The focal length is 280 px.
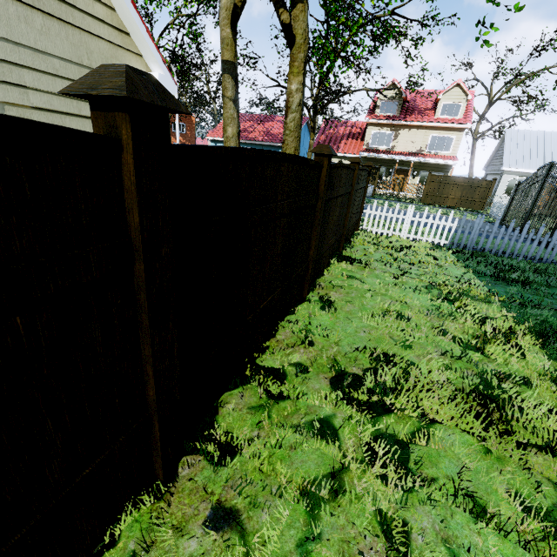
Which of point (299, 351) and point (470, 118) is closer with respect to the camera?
point (299, 351)

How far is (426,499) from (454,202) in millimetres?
25250

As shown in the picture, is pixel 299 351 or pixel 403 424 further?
pixel 299 351

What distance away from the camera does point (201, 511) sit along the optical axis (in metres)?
1.70

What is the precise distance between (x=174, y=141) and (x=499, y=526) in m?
52.5

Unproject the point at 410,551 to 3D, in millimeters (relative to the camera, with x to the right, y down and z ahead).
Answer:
(767, 1587, 1620)

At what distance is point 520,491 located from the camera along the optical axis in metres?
2.00

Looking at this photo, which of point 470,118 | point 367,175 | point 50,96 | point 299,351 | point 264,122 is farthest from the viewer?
point 264,122

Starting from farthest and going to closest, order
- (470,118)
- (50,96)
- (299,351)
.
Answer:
(470,118) → (50,96) → (299,351)

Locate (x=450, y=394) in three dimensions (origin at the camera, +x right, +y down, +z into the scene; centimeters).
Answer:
(162, 110, 263)

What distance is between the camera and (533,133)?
79.4ft

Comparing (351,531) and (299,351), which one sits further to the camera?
(299,351)

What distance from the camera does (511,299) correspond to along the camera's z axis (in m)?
5.17

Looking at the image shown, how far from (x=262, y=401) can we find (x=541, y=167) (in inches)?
753

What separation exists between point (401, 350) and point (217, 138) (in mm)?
34638

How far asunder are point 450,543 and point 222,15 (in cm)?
1676

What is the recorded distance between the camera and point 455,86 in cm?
2281

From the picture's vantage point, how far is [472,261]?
299 inches

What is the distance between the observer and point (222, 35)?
39.7 ft

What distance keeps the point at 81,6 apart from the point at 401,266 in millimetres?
7530

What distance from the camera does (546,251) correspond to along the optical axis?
8.23m

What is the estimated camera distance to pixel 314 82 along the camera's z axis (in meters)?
68.6

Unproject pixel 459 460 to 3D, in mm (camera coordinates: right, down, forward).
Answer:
(1418, 1424, 2176)
